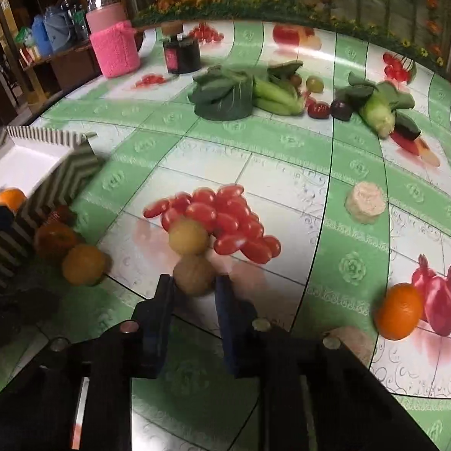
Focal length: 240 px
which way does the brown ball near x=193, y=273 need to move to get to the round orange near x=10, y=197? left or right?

left

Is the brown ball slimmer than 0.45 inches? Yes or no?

no

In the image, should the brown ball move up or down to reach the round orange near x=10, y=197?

up

